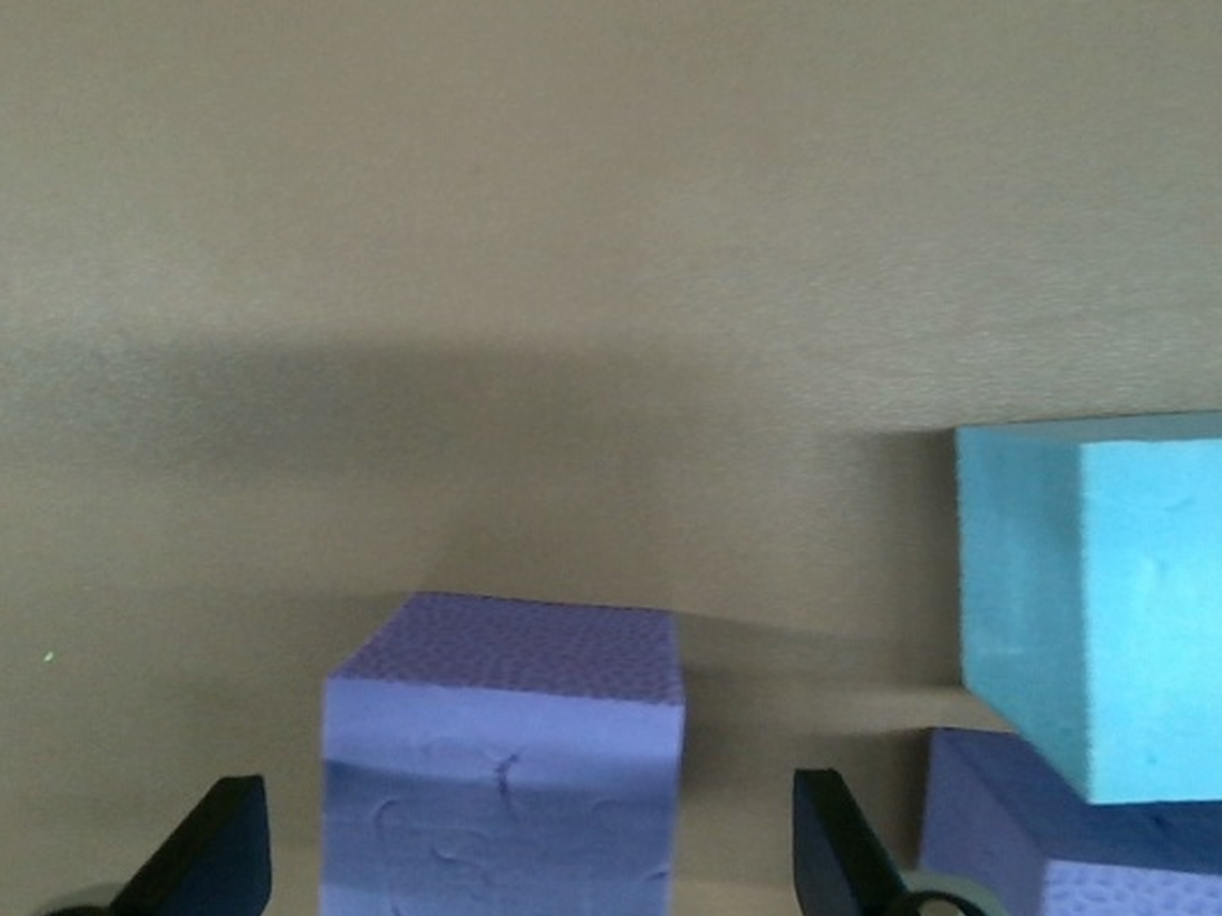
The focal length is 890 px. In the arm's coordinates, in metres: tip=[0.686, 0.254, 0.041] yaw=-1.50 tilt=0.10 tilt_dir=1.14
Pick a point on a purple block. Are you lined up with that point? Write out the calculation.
Purple block: pixel (1216, 873)
Going straight down, the gripper lands at: (531, 788)
Error right in the picture ≈ 0.116 m
Error up in the picture ≈ -0.008 m
Picture right, in the arm's axes = (cos(yaw), sin(yaw)) = (cos(-1.50), sin(-1.50)) = (0.071, -0.997)
Picture up, in the arm's axes = (-sin(yaw), cos(yaw)) = (0.997, 0.071)
Move = error right × picture right + error up × picture up = 0.116 × (0.071, -0.997) + (-0.008) × (0.997, 0.071) = (0.000, -0.116) m
Goal = tip + move = (0.686, 0.254) + (0.000, -0.116) = (0.686, 0.138) m
Distance to move = √(0.000² + (-0.116)²) = 0.116 m
Lined up (within 0.02 m)? 0.116 ≥ 0.02, so no
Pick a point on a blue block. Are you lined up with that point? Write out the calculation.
Blue block: pixel (1144, 551)
Going straight down, the gripper lands at: (531, 788)
Error right in the picture ≈ 0.101 m
Error up in the picture ≈ 0.046 m
Picture right, in the arm's axes = (cos(yaw), sin(yaw)) = (cos(-1.50), sin(-1.50)) = (0.071, -0.997)
Picture up, in the arm's axes = (-sin(yaw), cos(yaw)) = (0.997, 0.071)
Move = error right × picture right + error up × picture up = 0.101 × (0.071, -0.997) + 0.046 × (0.997, 0.071) = (0.053, -0.097) m
Goal = tip + move = (0.686, 0.254) + (0.053, -0.097) = (0.739, 0.157) m
Distance to move = √(0.053² + (-0.097)²) = 0.111 m
Lined up (within 0.02 m)? 0.111 ≥ 0.02, so no
